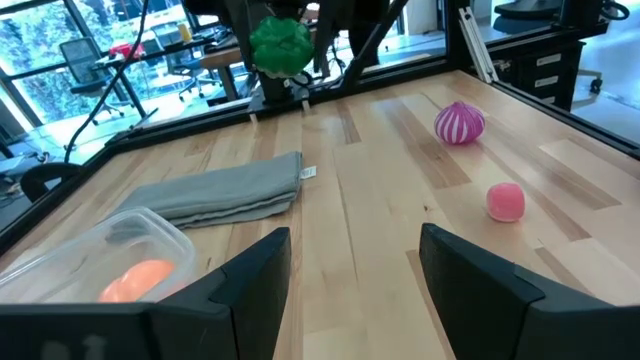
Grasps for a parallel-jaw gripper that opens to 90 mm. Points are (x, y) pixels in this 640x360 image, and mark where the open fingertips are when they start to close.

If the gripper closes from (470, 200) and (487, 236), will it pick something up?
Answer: No

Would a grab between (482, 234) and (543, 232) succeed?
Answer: No

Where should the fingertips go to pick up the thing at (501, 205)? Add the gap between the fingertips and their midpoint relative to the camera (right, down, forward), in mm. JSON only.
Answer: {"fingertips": [[472, 207], [538, 214]], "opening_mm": 50, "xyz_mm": [154, 23, 275]}

